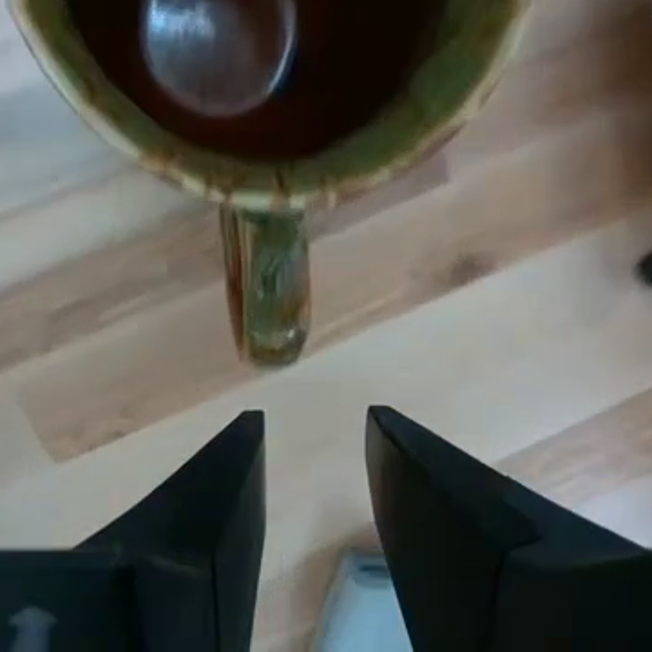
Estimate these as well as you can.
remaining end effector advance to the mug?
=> 1.8 centimeters
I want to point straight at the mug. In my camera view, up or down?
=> up
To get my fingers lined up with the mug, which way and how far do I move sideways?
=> left: 0.9 centimeters
